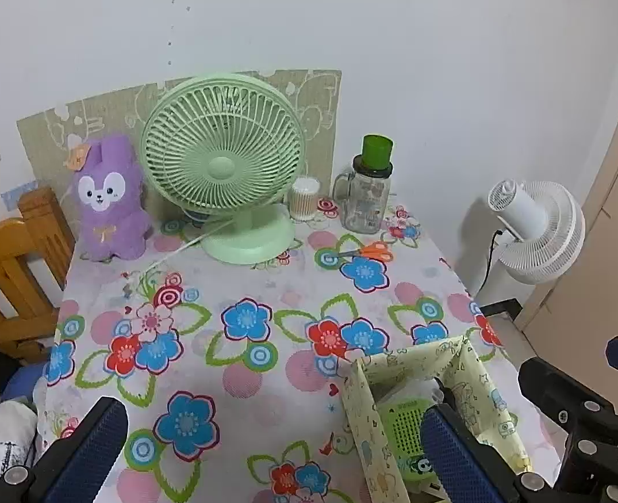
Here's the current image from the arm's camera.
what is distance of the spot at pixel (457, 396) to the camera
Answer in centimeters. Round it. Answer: 40 centimeters
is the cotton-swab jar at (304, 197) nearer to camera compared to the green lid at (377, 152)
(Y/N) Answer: N
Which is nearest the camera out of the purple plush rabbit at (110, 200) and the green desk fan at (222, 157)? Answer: the green desk fan
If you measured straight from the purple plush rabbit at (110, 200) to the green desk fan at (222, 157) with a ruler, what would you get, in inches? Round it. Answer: 10 inches
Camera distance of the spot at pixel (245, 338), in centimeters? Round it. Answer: 49 centimeters
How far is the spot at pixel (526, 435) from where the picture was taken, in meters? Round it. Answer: 0.39 meters
